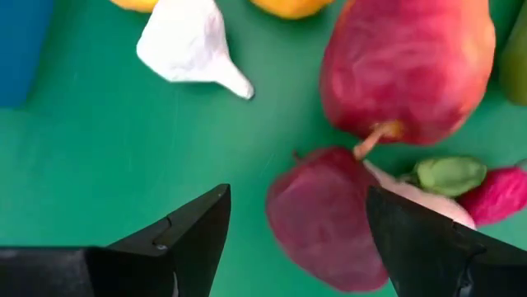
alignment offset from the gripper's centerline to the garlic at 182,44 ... left 5 cm; up 6 cm
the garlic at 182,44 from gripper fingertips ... 10 cm
